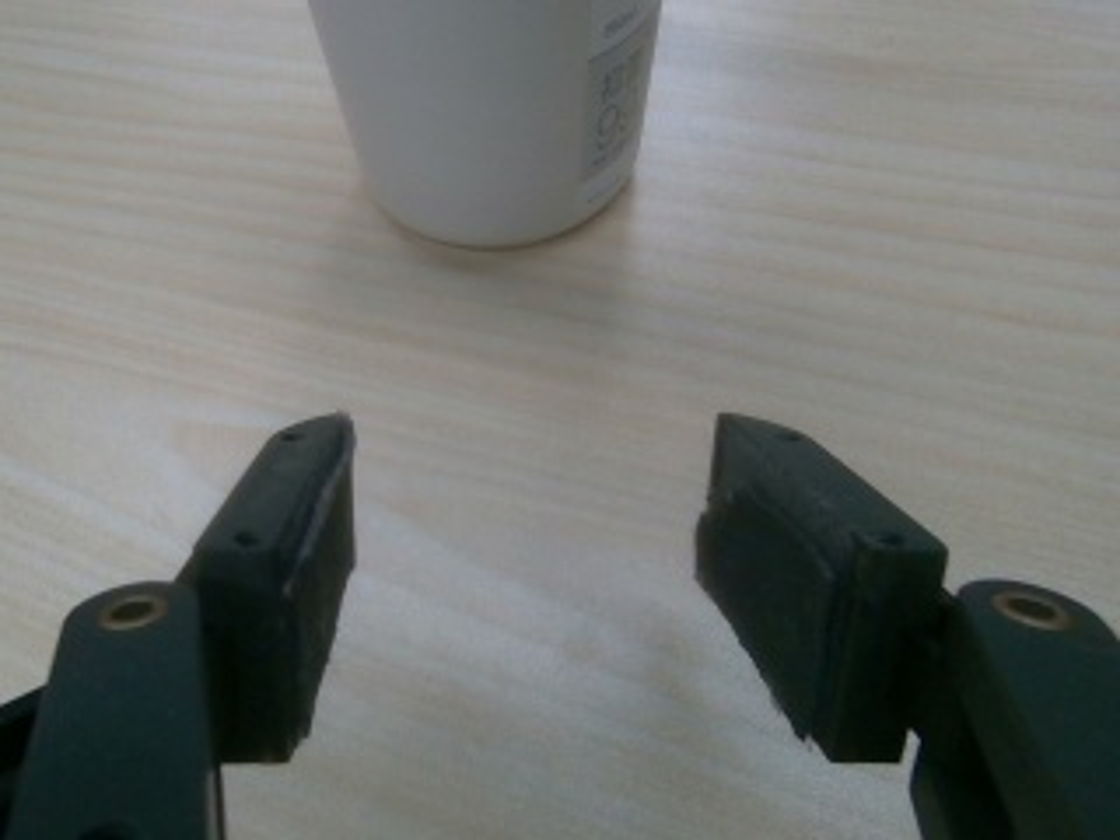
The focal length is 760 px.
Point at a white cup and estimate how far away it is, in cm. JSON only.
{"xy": [491, 85], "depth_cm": 14.2}
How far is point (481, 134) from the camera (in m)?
0.153
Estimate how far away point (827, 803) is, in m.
0.119
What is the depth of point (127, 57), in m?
0.241
